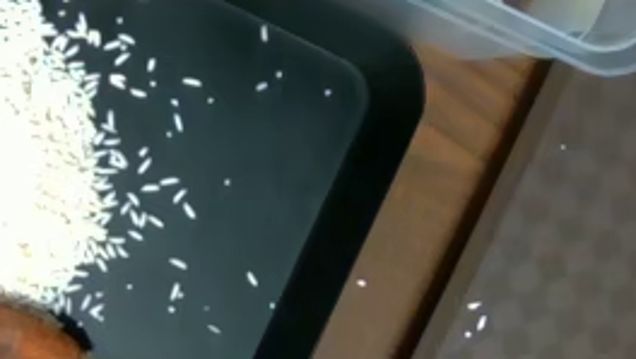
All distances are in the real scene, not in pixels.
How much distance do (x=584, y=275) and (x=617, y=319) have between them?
2.4cm

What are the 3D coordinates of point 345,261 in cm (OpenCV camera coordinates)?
(1.0, 3.1, 29.8)

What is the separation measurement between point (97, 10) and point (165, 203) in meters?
0.077

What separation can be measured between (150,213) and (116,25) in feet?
0.238

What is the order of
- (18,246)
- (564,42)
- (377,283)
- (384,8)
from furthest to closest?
(377,283)
(18,246)
(384,8)
(564,42)

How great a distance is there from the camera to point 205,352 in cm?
30.5

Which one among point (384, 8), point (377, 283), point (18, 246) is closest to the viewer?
point (384, 8)

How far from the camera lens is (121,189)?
0.295 m

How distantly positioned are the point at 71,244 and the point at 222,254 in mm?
58

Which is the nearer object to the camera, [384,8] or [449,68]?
[384,8]

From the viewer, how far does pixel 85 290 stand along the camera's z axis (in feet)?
0.964

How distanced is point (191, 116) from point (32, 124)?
6.0 centimetres

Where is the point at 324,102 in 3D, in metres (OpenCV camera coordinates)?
(0.002, -0.030, 0.309)

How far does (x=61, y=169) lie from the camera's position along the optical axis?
0.290 m

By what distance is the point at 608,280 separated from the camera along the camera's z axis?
336 mm

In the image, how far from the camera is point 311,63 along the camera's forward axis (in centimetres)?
30.8

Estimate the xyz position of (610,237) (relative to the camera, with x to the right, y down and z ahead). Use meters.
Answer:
(0.121, 0.024, 0.335)

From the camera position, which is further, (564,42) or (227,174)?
(227,174)

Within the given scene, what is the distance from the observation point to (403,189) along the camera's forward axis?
0.319 metres

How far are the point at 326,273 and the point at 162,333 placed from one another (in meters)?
0.068

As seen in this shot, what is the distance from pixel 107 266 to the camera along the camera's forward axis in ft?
0.969

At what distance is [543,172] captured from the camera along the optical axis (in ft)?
1.075

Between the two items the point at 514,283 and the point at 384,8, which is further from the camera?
the point at 514,283
